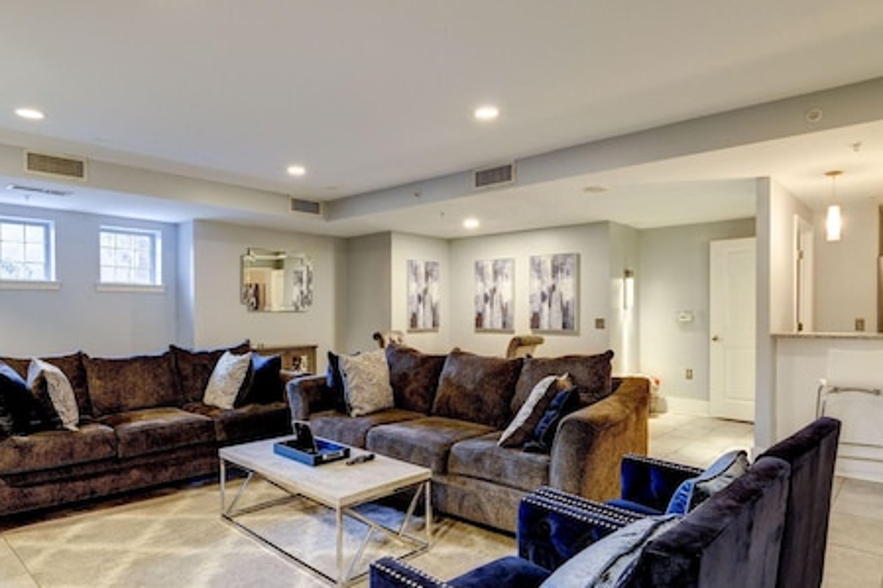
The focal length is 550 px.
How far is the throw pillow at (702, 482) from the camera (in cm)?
156.0
